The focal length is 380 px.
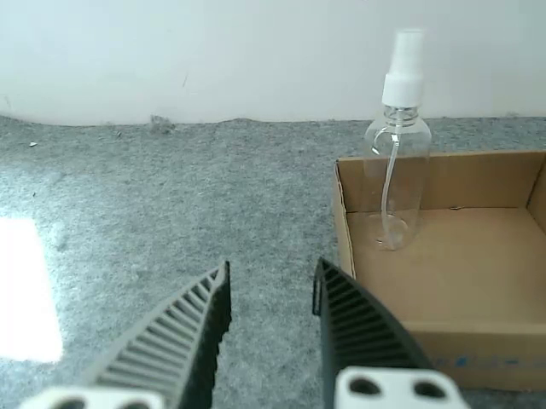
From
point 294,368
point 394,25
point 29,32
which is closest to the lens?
point 294,368

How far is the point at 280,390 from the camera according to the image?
8.98 inches

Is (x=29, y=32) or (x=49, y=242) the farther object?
(x=29, y=32)

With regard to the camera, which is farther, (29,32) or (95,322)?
(29,32)

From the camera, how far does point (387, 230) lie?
0.320 m

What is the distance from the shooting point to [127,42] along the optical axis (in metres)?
0.542

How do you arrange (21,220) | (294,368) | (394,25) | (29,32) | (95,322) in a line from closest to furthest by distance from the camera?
1. (294,368)
2. (95,322)
3. (21,220)
4. (394,25)
5. (29,32)

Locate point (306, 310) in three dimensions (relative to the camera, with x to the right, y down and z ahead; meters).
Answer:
(0.025, 0.074, 0.276)

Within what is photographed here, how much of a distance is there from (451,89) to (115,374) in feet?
1.823

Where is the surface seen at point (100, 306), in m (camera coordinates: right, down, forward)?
(-0.134, 0.077, 0.300)

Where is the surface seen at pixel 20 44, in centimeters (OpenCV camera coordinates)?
(-37.4, -24.1, 56.8)

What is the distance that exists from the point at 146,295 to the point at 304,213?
0.164 metres

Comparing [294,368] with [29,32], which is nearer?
[294,368]

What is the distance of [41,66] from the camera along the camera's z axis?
1.919ft

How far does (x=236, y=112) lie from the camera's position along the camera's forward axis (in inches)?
23.05

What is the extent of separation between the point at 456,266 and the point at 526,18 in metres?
0.345

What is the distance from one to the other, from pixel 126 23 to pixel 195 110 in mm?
146

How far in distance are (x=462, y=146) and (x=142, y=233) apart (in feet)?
1.266

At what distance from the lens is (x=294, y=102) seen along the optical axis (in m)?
0.565

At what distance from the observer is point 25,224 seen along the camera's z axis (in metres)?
0.400

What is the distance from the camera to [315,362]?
0.793ft

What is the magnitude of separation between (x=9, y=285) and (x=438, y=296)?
0.348 m

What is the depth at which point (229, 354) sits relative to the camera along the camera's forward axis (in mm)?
250
